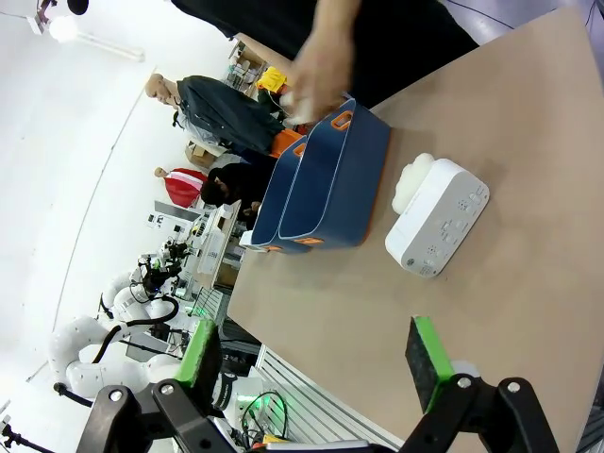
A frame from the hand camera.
Prompt: farther from camera: the clock at (439, 216) or pixel (356, 295)?
Response: Pixel (356, 295).

Prompt: Say the depth of pixel (113, 52).
Response: 4.05 meters.

Prompt: How much more depth does pixel (74, 422) have than pixel (224, 233)?
Response: 0.64 meters.

Prompt: depth from camera for pixel (96, 33)
Response: 3.71 meters.

Prompt: Given 7 meters, is pixel (126, 196) nearer the camera than that? True or false?
Response: True.

